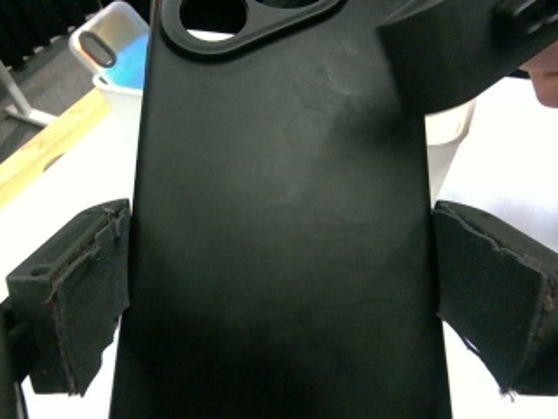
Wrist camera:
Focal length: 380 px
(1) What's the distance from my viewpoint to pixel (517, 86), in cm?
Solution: 39.9 cm
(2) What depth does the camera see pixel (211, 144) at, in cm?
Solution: 8.6 cm
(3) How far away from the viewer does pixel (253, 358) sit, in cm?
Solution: 8.1 cm
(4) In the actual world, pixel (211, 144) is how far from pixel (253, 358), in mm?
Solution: 48 mm
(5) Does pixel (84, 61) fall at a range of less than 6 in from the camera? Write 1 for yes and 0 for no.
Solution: 0
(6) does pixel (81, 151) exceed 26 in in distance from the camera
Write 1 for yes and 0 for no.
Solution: 0
